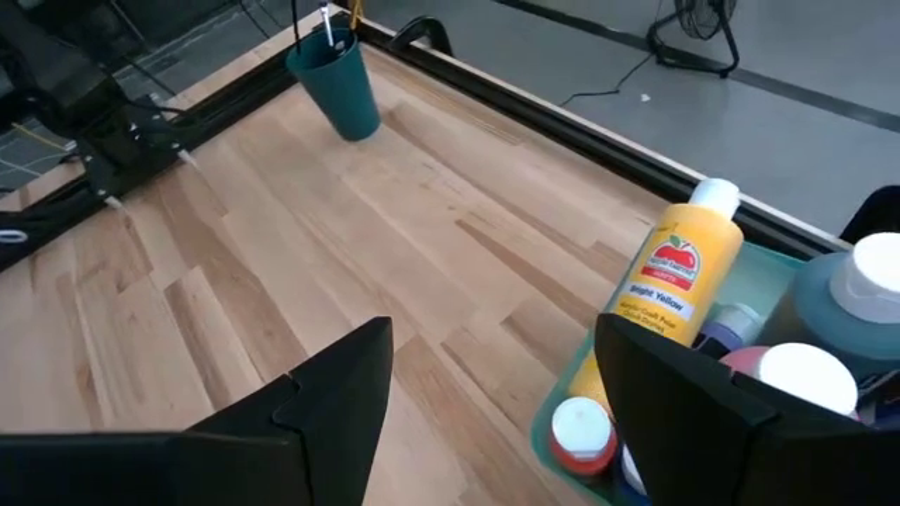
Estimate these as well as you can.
Query: With fake shallow focus locked on the nearest part of the scene, which of the dark teal cup at pixel (x=326, y=69) or the yellow bottle at pixel (x=685, y=257) would look softer?
Result: The dark teal cup.
Query: If crop_x is updated from the yellow bottle at pixel (x=685, y=257)'s center x to the dark teal cup at pixel (x=326, y=69)'s center x, does the crop move toward the right or left?
Result: Left.
Query: If a depth image from this camera shows near things brighter, would the dark teal cup at pixel (x=326, y=69) appear brighter than the yellow bottle at pixel (x=685, y=257)?
Result: No.
Query: A person stands across from the camera looking straight at it. To that person, is the dark teal cup at pixel (x=326, y=69) on the right or left side of the yellow bottle at pixel (x=685, y=257)?
Result: Right.
